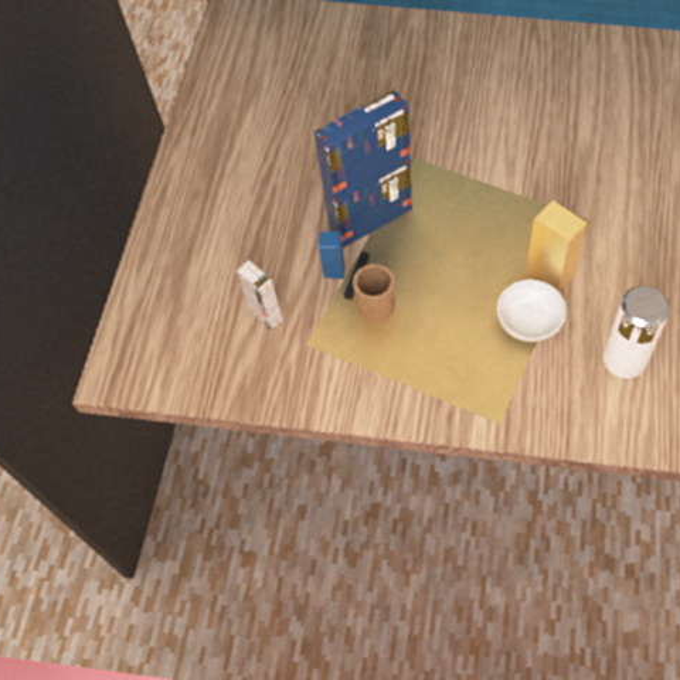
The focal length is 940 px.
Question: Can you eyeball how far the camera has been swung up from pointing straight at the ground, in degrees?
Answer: 29

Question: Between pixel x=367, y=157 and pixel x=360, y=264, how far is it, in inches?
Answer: 5.9

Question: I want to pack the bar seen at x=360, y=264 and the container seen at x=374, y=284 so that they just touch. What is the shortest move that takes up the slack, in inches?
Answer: 0.3

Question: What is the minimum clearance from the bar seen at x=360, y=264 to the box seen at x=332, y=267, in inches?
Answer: 0.4

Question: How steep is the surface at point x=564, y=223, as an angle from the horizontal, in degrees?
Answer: 0

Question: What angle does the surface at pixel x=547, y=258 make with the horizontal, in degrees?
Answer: 90

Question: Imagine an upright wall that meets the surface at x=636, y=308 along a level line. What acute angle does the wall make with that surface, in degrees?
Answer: 89

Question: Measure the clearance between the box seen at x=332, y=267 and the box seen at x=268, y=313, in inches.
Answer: 3.1

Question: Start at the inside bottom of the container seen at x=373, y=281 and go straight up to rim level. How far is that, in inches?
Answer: 2.1

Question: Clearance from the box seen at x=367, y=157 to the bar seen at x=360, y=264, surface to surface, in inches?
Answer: 0.9

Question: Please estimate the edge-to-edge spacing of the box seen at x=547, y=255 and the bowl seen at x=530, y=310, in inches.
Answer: 0.4

